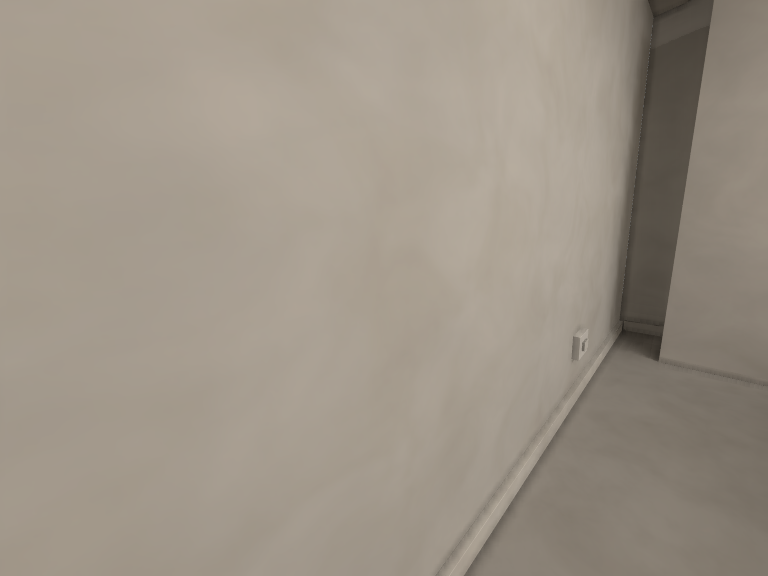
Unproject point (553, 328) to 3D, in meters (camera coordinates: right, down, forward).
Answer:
(0.905, 0.216, 1.477)

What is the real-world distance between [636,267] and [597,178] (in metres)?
1.541

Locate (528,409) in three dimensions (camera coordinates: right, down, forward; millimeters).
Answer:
(714, 600, 1366)

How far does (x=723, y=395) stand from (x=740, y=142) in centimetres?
159.4

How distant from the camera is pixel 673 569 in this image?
0.982 m

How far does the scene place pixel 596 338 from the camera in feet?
7.273

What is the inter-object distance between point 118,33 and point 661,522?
2.068 m

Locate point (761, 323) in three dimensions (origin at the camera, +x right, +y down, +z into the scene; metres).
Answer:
(2.450, 0.230, 1.795)

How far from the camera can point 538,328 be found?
1.328 metres

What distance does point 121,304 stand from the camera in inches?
13.67

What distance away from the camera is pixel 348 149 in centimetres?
53.5

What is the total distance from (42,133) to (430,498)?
3.702ft

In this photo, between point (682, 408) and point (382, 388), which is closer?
point (382, 388)

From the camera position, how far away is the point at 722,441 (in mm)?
1464

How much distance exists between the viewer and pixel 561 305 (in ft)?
4.994

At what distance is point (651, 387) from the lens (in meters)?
1.929

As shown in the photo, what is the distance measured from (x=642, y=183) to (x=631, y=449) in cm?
231.6

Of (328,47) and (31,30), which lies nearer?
(31,30)

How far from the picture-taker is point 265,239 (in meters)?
0.452

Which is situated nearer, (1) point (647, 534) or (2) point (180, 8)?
(2) point (180, 8)

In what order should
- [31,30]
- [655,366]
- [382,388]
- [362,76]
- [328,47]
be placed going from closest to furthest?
[31,30] → [328,47] → [362,76] → [382,388] → [655,366]

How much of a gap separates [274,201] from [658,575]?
170.2 cm

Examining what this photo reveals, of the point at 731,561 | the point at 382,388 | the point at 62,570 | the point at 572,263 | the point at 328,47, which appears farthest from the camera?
the point at 572,263
